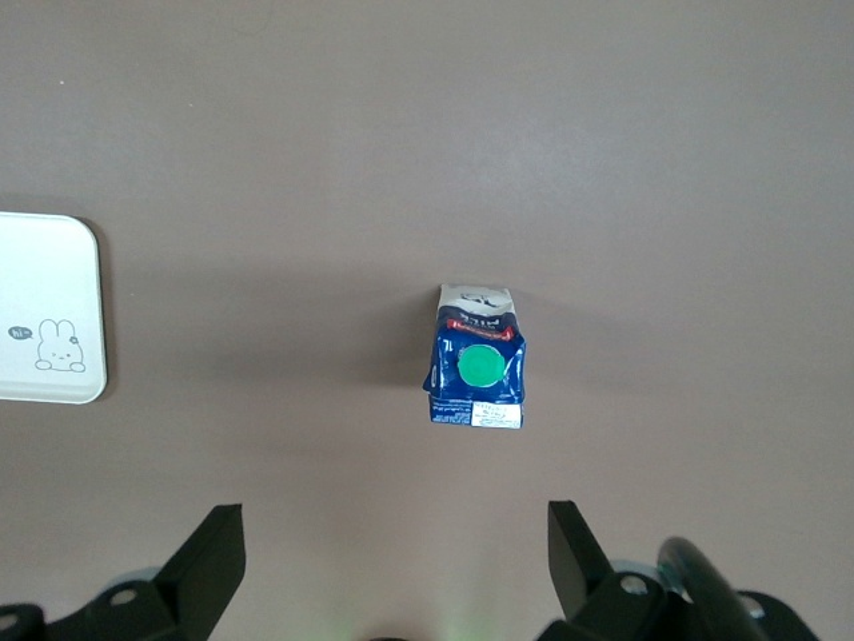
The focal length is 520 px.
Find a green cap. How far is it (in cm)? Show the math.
Location: (482, 366)
Endpoints: (458, 365), (505, 365)
Apparent size = 505 - 458 = 47 px
Actual size ≈ 3.5 cm
Distance from the camera = focal length × actual size / apparent size = 520 × 3.5 / 47 = 38.7 cm
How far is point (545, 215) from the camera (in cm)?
56.0
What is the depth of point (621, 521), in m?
0.635
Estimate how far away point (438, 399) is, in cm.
39.7
